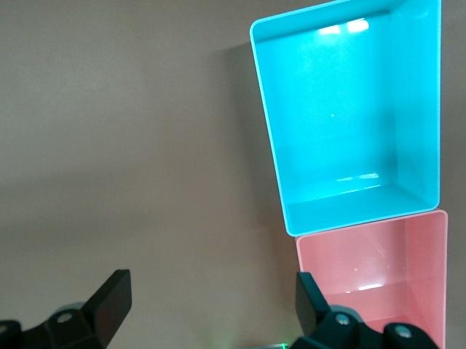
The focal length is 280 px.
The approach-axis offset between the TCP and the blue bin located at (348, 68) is 333 mm.
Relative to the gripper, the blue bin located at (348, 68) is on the right.
